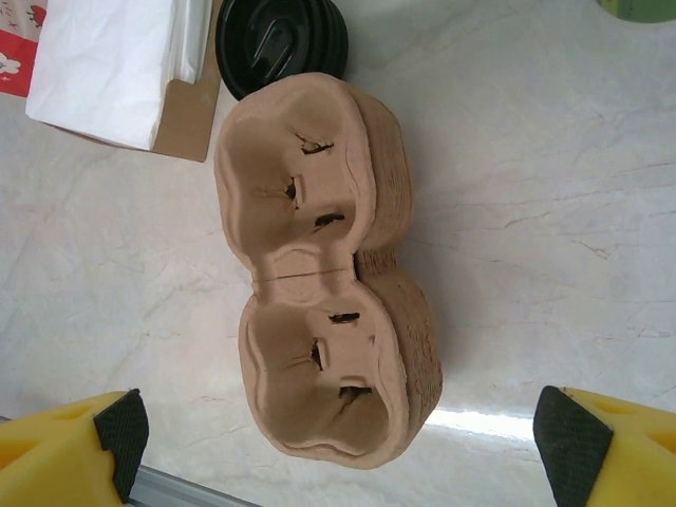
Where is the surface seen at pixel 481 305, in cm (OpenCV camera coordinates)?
(9.8, 3.4, 27.3)

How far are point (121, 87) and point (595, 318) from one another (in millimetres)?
398

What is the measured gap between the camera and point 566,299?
0.25 m

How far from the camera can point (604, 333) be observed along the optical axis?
0.785ft

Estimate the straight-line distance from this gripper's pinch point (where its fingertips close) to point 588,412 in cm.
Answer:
4.9

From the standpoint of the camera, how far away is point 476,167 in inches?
10.64

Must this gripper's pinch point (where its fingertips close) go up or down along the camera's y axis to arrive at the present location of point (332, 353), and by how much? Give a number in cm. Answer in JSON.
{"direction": "down", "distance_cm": 2.8}

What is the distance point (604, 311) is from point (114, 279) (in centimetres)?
47.2

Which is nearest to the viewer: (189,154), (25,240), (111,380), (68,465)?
(68,465)

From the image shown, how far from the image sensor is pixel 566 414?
0.265ft

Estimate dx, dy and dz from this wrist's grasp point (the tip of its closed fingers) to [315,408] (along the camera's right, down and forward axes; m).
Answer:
(-0.013, 0.062, 0.168)

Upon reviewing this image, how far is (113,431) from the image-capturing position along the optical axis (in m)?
0.08

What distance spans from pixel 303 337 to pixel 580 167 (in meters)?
0.20

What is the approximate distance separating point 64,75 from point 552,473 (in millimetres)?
487

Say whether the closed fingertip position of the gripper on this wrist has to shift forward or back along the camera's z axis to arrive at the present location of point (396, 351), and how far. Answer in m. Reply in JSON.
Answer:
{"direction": "forward", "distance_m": 0.106}

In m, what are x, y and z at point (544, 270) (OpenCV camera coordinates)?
(0.130, 0.010, 0.253)

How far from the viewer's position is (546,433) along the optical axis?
0.09 m

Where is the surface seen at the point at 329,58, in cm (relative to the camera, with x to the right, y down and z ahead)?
(-0.3, -13.2, 27.8)

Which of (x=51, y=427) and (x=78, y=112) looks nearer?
(x=51, y=427)

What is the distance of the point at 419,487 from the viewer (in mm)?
301

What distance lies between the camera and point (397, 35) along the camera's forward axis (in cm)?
29.2

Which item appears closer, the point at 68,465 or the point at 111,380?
the point at 68,465

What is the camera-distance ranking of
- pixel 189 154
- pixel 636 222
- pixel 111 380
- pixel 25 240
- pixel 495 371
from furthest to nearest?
pixel 25 240, pixel 111 380, pixel 189 154, pixel 495 371, pixel 636 222

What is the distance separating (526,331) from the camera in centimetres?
26.0

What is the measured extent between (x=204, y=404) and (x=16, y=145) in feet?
1.53

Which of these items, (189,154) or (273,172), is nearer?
(273,172)

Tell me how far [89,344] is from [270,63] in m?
0.41
